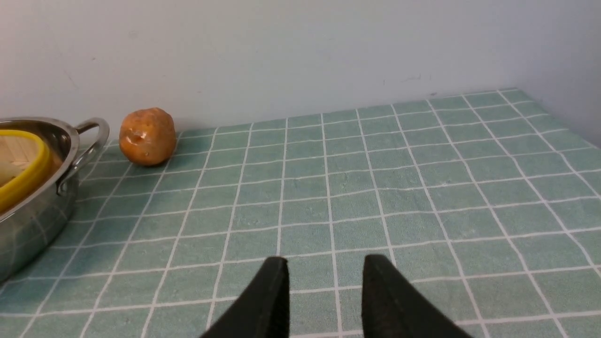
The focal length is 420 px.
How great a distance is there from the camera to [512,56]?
547 mm

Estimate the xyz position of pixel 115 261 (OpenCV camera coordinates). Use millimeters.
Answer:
(-178, 77, 391)

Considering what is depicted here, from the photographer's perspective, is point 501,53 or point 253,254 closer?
point 253,254

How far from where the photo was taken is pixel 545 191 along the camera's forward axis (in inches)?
15.15

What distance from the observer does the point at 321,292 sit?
325mm

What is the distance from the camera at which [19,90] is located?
1.854 feet

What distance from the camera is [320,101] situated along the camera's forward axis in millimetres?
581

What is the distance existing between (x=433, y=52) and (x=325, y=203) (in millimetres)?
262

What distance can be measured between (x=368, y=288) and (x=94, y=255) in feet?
1.22

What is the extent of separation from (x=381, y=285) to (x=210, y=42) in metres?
0.49

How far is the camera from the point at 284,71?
55.4 centimetres

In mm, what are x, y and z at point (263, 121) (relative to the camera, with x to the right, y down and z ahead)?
(-65, -78, 598)

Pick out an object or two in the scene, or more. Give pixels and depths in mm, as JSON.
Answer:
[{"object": "pot", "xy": [33, 221], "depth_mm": 380}]

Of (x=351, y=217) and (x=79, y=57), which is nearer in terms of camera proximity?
(x=351, y=217)

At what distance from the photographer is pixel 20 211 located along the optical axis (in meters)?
0.36

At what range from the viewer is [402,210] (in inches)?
15.43

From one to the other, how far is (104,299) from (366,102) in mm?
395

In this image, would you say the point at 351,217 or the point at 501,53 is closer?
the point at 351,217
